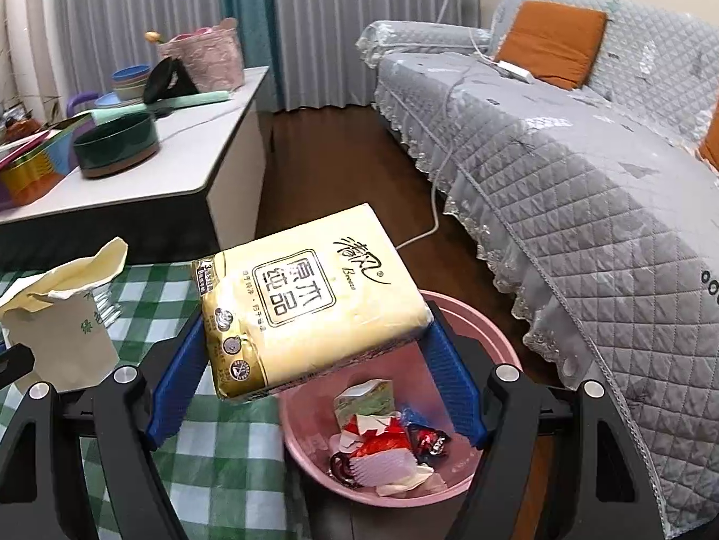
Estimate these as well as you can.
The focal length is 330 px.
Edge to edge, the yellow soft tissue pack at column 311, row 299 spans 0.069 m.
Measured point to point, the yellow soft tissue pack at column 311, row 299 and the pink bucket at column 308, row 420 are 0.357 m apart.
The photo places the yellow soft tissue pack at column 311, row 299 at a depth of 0.101 m.
